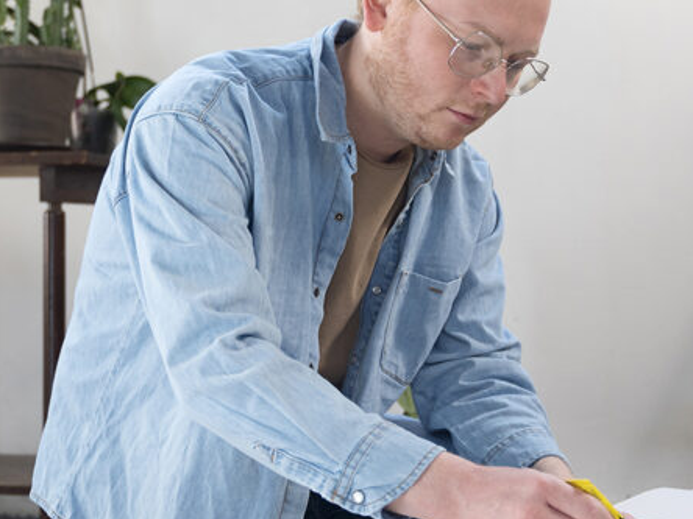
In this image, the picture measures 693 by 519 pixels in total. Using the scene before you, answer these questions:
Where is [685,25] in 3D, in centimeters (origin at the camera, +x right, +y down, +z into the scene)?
(64, -45, 231)

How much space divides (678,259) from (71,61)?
115 centimetres

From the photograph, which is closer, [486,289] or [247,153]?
[247,153]

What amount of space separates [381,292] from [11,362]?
1.52 metres

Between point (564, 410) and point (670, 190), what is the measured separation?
473 millimetres

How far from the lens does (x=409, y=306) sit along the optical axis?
50.2 inches

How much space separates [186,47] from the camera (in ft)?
8.27

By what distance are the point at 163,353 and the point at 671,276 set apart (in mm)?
1543

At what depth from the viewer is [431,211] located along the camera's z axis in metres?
1.29

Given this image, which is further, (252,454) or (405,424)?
(405,424)

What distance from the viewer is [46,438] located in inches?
49.7

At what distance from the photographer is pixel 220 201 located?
3.44 ft

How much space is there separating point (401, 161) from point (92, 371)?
0.37 m

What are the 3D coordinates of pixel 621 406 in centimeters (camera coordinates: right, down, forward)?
(53, 28, 235)

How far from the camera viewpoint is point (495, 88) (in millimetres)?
1099

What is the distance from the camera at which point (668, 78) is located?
2317 millimetres

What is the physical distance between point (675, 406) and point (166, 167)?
153 cm

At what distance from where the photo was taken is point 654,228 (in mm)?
2330

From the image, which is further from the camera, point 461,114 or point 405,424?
point 405,424

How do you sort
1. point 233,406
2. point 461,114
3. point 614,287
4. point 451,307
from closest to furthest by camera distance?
point 233,406
point 461,114
point 451,307
point 614,287

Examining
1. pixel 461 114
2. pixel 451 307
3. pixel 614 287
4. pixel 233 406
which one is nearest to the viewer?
pixel 233 406

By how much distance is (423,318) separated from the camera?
1.28 meters

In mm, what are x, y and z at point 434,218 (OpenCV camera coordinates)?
(92, -42, 1289)
